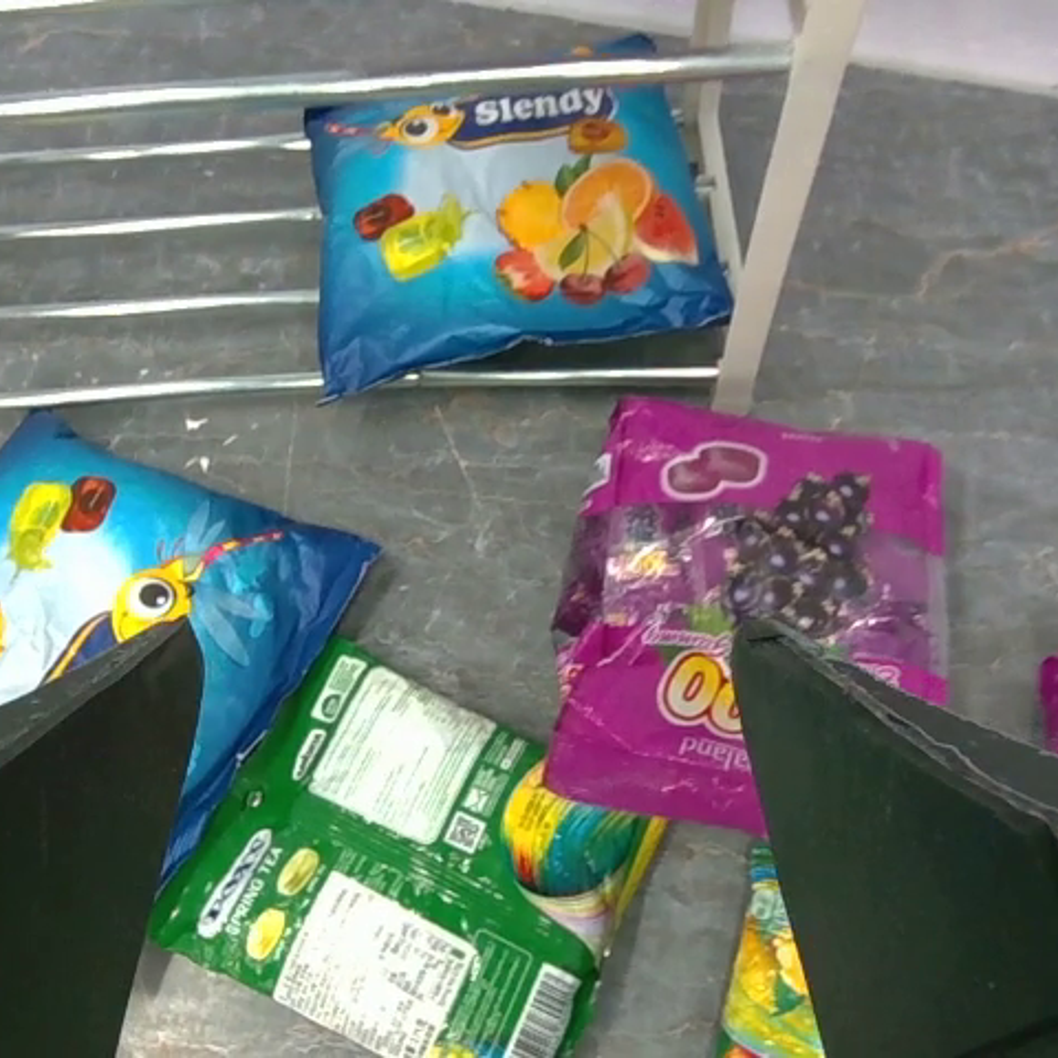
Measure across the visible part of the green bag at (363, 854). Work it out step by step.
True size ≈ 15.7 cm
Edge pixels: (233, 782), (596, 982)
Apparent size = √((596 - 233)² + (982 - 782)²) = 414 px
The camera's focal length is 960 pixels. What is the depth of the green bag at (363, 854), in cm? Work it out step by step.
Distance from the camera = focal length · true size / apparent size = 960 · 15.7 / 414 = 36.4 cm
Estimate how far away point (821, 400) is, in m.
0.456
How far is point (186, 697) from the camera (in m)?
0.141
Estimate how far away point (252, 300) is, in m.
0.498
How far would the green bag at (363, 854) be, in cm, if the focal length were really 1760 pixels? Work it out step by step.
Distance from the camera = focal length · true size / apparent size = 1760 · 15.7 / 414 = 66.7 cm
